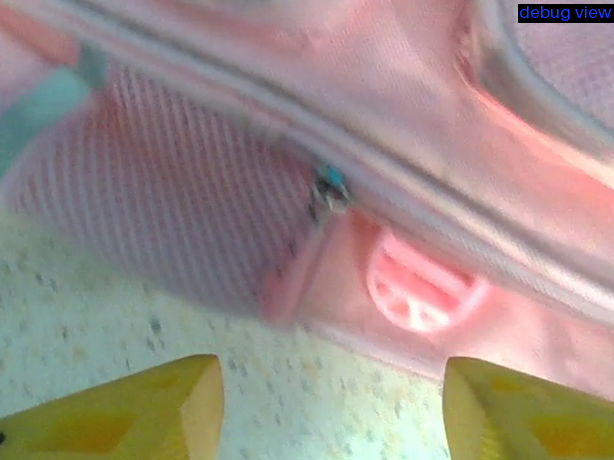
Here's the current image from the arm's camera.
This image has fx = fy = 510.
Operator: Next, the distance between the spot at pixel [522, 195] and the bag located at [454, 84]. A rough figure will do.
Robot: roughly 3 cm
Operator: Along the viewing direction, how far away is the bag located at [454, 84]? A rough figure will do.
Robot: roughly 12 cm
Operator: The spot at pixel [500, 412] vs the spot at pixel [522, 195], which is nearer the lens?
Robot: the spot at pixel [500, 412]
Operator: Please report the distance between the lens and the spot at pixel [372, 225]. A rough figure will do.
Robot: roughly 15 cm
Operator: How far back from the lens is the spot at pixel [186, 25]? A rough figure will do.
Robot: roughly 12 cm
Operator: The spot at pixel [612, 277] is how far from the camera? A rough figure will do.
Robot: roughly 12 cm
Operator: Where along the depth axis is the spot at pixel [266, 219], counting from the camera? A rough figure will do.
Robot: roughly 13 cm
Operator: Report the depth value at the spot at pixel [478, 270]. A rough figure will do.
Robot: roughly 13 cm
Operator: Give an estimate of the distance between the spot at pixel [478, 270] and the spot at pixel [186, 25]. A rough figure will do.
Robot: roughly 9 cm
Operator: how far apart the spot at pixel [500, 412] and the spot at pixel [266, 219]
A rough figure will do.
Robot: roughly 8 cm
